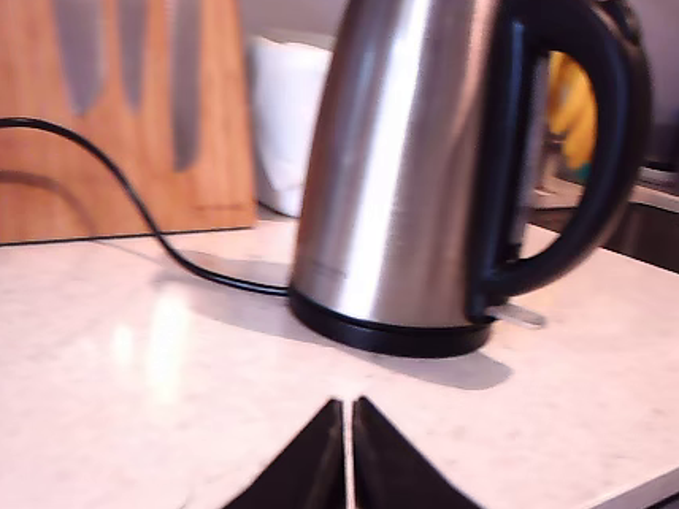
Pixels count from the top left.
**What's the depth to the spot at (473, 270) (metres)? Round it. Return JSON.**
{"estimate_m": 0.45}

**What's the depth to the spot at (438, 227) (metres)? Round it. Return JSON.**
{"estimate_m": 0.44}

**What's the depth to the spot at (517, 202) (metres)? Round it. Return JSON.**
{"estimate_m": 0.44}

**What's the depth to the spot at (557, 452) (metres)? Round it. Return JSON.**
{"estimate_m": 0.37}

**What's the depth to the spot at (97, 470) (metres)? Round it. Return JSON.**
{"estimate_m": 0.30}

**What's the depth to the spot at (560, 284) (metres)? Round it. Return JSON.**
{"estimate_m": 0.66}

